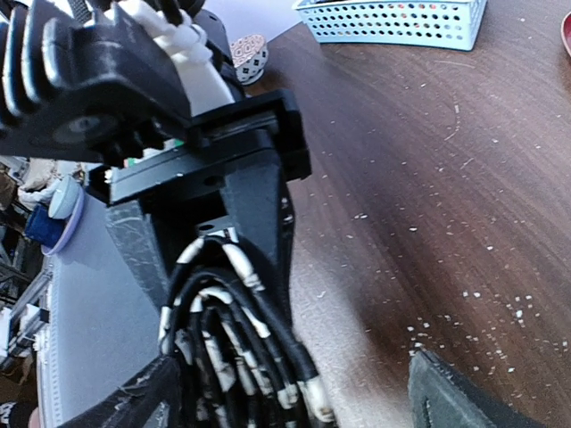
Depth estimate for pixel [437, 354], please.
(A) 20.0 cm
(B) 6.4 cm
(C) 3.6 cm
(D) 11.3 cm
(A) 20.0 cm
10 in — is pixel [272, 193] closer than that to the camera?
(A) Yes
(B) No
(A) Yes
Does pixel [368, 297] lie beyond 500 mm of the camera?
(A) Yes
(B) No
(B) No
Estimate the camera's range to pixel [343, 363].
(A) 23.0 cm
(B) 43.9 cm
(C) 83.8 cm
(A) 23.0 cm
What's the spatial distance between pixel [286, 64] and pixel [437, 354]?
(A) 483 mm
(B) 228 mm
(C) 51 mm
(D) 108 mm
(A) 483 mm
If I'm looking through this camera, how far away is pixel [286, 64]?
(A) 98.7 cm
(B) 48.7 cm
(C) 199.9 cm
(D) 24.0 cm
(B) 48.7 cm
